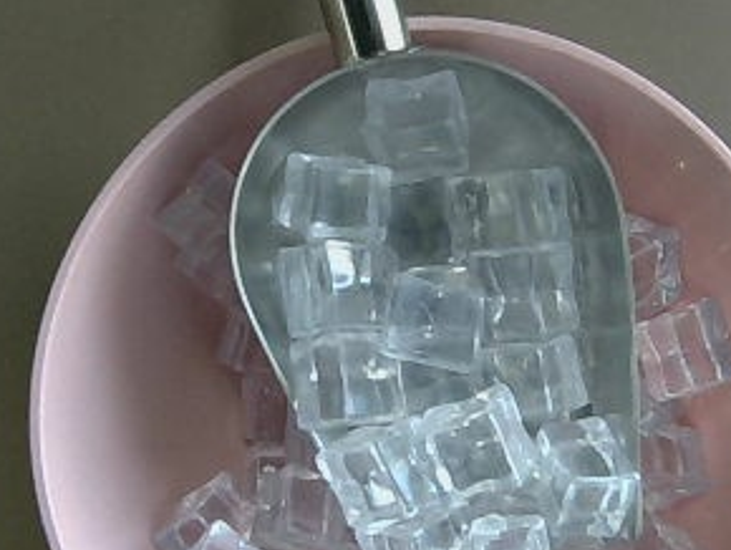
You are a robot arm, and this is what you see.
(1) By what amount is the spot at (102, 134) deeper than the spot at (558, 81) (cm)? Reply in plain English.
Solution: The spot at (102, 134) is 9.4 centimetres farther back.
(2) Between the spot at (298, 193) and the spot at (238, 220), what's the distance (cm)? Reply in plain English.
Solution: 1.8 centimetres or so.
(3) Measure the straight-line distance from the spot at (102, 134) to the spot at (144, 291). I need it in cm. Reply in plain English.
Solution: I get 9.1 centimetres.
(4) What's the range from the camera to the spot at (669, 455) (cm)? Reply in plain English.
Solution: Looks like 33.6 centimetres.
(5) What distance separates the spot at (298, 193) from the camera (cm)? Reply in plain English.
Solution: The camera is 29.8 centimetres from the spot at (298, 193).
